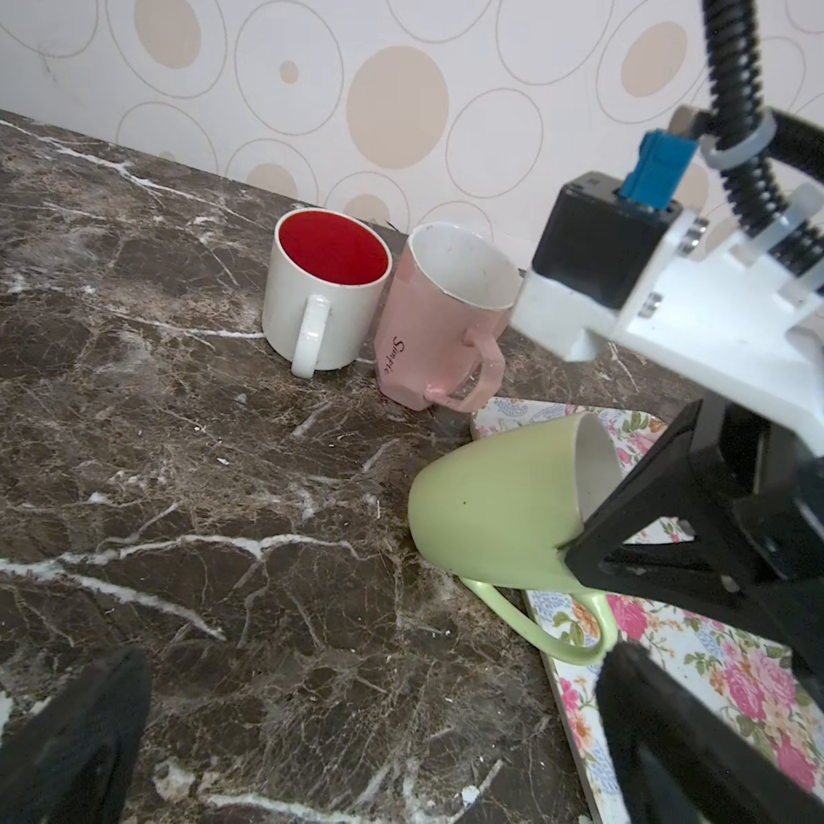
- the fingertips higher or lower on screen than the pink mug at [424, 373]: lower
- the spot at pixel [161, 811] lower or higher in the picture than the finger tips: lower
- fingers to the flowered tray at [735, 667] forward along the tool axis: 14.1 centimetres
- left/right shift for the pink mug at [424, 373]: right 3.6 centimetres
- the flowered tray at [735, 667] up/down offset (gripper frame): down 19.7 centimetres
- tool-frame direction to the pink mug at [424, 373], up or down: down
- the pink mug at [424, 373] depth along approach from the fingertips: 22.6 centimetres
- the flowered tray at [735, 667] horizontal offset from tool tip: right 24.6 centimetres
